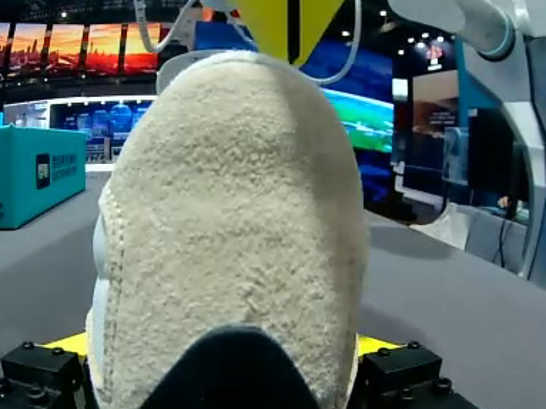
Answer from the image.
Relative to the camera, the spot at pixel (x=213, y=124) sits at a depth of 0.2 feet.
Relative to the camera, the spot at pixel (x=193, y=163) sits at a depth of 0.2 feet.
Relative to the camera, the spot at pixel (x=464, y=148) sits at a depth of 6.6 feet.
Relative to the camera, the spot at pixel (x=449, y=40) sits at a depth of 12.4 feet.
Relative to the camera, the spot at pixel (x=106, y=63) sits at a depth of 13.9 feet.
